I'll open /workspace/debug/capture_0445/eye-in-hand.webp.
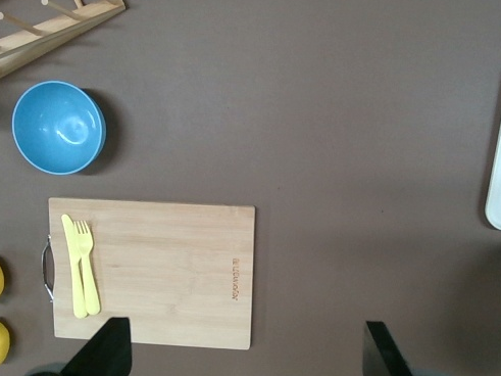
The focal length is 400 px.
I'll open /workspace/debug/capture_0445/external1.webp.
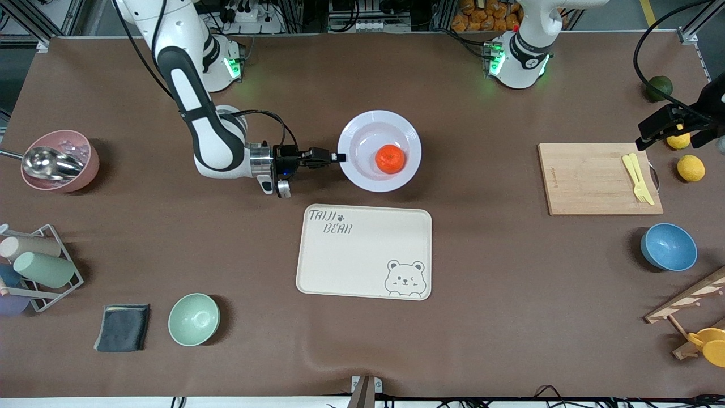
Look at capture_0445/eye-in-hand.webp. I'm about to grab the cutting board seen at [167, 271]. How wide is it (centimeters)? The true width of the cutting board seen at [167, 271] is 32.7cm.
